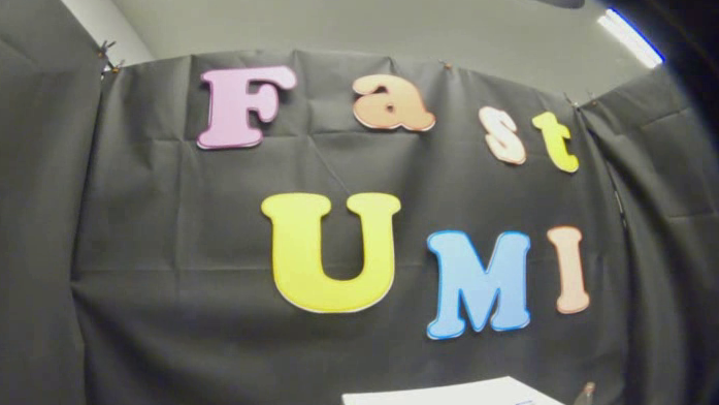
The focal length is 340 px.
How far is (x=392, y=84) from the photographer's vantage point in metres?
1.040

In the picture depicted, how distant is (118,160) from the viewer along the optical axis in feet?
2.361

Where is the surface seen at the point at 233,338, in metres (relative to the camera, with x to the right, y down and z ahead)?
(-0.276, 0.351, 0.650)

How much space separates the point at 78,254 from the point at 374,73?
3.584 ft

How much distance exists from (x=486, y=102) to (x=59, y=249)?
1.421 metres

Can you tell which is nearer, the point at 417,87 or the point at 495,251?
the point at 495,251

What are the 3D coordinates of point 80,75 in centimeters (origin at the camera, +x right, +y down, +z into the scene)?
(-74.6, -50.5, 66.8)

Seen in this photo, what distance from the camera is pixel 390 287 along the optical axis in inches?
32.07

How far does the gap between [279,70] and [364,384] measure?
1.055 metres

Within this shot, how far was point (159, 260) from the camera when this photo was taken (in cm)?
66.5

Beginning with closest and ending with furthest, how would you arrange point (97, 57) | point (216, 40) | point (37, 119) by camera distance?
point (37, 119), point (97, 57), point (216, 40)

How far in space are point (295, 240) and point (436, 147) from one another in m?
0.540

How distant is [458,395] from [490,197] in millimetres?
640

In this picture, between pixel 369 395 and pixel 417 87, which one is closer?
pixel 369 395

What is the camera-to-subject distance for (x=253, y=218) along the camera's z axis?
0.779 m

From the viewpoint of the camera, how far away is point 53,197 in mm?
531

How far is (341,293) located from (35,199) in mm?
774

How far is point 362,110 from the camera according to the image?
0.983m

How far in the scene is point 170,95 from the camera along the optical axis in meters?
0.857

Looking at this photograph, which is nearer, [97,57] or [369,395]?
[369,395]

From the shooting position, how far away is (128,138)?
0.765 m

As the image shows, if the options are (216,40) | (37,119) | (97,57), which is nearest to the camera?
(37,119)

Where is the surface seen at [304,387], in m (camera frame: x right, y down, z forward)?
(-0.101, 0.488, 0.656)
